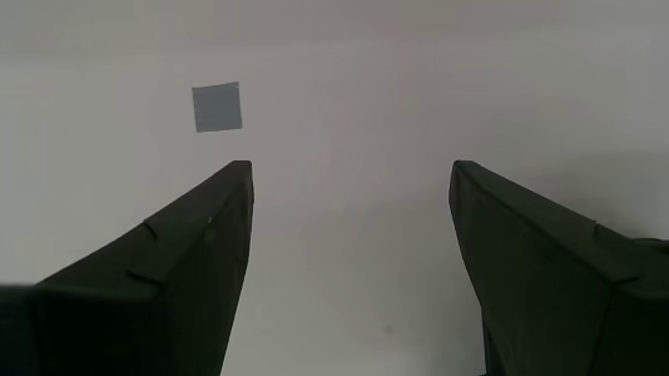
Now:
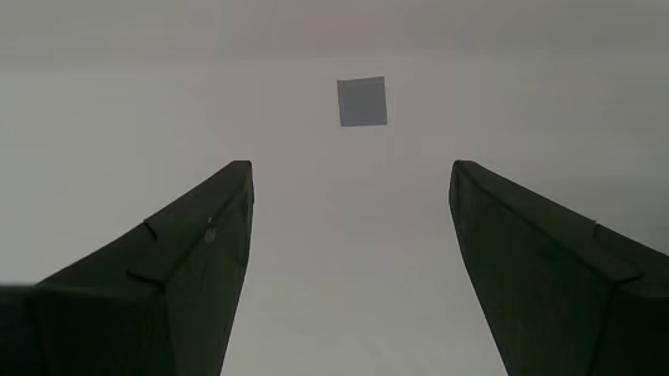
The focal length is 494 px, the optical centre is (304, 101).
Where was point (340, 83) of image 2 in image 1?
[194, 90]
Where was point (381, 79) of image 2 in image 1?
[235, 84]
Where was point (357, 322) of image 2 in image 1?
hidden
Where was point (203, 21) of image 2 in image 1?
[58, 33]
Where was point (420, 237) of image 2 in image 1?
[278, 235]
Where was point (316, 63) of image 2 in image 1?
[173, 71]
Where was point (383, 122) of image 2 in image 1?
[237, 126]
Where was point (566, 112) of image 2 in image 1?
[414, 109]
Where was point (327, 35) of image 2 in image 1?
[184, 44]
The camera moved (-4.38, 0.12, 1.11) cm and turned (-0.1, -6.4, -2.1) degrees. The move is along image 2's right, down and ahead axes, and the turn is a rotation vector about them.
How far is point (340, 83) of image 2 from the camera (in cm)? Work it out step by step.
In image 1: (194, 90)
Lens distortion: small
With the camera's turn undone = (194, 90) rotated by (0.1, 6.4, 2.1) degrees = (251, 86)
Parallax in x = 251 - 340 = -89 px
Pixels from centre = 251 - 304 = -53 px
Depth = (focal length · move right - pixels from centre · move ahead) / parallax = (494 · (-4.38) - (-53) · 1.11) / (-89) = (-2163.72 - (-58.83)) / (-89) = -2104.89 / (-89) = 23.7 cm
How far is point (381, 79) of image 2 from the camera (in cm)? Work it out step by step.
In image 1: (235, 84)
Lens distortion: small
With the camera's turn undone = (235, 84) rotated by (0.1, 6.4, 2.1) degrees = (291, 82)
Parallax in x = 291 - 381 = -90 px
Pixels from centre = 291 - 304 = -13 px
Depth = (focal length · move right - pixels from centre · move ahead) / parallax = (494 · (-4.38) - (-13) · 1.11) / (-90) = (-2163.72 - (-14.43)) / (-90) = -2149.29 / (-90) = 23.9 cm
